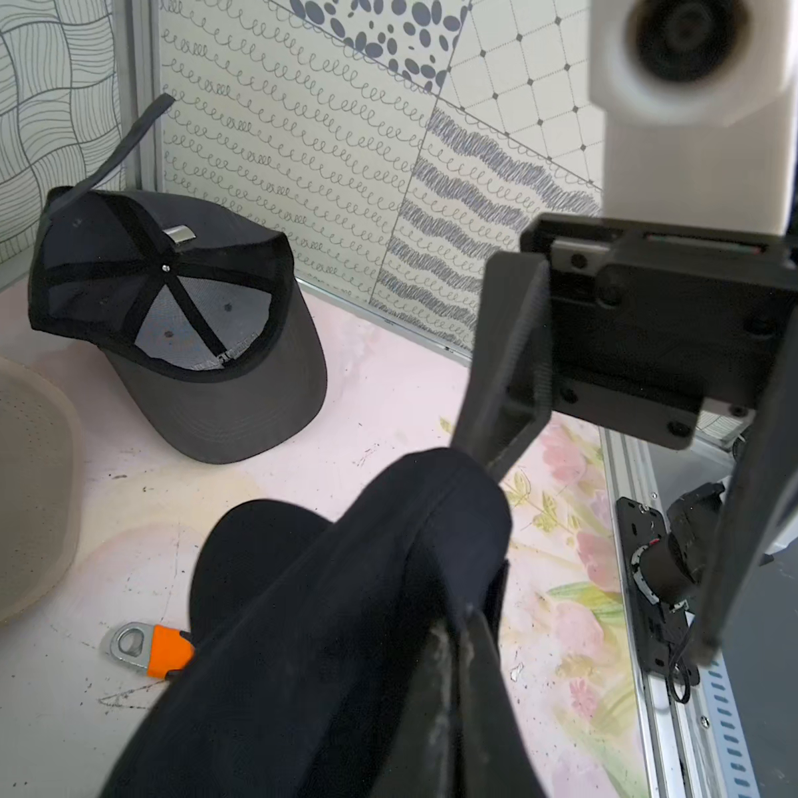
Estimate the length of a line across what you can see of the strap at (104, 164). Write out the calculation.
True span ~ 12.8 cm
Edges: (52, 217), (172, 96)
Span in the image = sqrt((172 - 52)**2 + (217 - 96)**2) = 170 px
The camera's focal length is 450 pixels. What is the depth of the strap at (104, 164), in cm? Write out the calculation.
Distance = focal length * true span / span in the image = 450 * 12.8 / 170 = 33.9 cm
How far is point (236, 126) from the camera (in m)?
0.575
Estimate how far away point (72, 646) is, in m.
0.298
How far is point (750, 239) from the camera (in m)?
0.126
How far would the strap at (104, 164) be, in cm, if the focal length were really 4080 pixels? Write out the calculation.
Distance = focal length * true span / span in the image = 4080 * 12.8 / 170 = 307.2 cm
